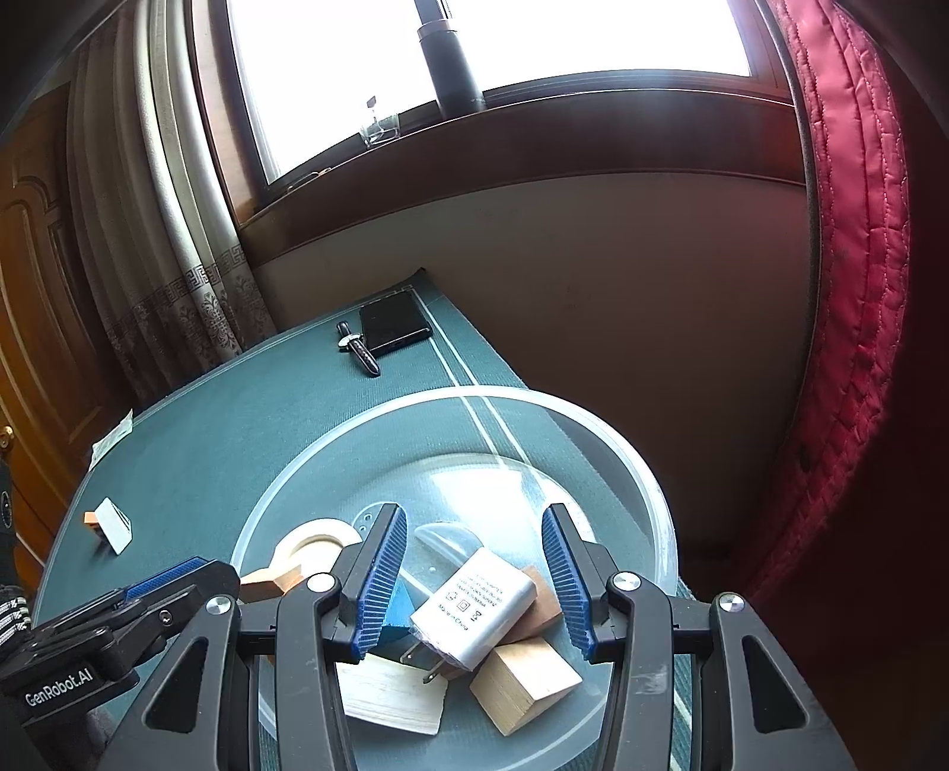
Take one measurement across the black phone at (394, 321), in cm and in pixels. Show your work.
Physical size ≈ 7.7 cm
Edges: (361, 333), (421, 312)
Size in the image = √((421 - 361)² + (333 - 312)²) = 64 px
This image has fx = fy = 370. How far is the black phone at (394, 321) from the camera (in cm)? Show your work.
Depth = focal length × physical size / size in the image = 370 × 7.7 / 64 = 44.5 cm
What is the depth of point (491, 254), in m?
0.500
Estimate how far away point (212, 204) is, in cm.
54.8
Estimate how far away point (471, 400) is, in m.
0.237
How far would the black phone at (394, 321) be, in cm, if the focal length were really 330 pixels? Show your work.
Depth = focal length × physical size / size in the image = 330 × 7.7 / 64 = 39.7 cm
